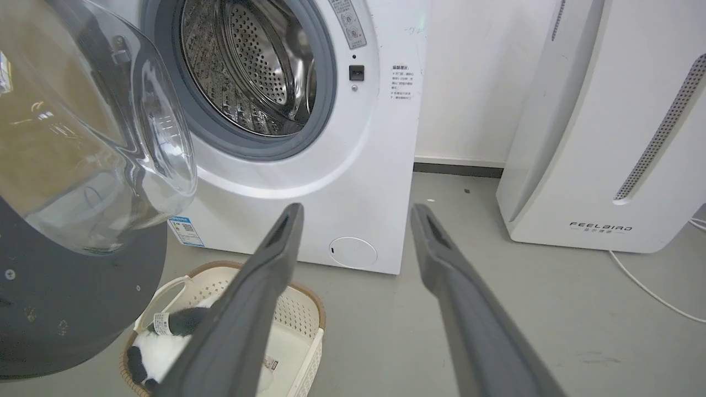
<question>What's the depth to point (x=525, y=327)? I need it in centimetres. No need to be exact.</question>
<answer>57 cm</answer>
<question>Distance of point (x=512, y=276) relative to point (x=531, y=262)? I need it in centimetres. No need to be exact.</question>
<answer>8 cm</answer>
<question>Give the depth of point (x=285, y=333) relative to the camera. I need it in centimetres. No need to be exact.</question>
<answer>57 cm</answer>
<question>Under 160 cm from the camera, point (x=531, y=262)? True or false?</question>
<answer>true</answer>
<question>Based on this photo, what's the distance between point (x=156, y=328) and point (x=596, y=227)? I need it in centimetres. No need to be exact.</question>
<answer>94 cm</answer>
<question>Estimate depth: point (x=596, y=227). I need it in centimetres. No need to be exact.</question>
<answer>65 cm</answer>
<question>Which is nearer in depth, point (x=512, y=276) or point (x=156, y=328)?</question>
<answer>point (x=156, y=328)</answer>
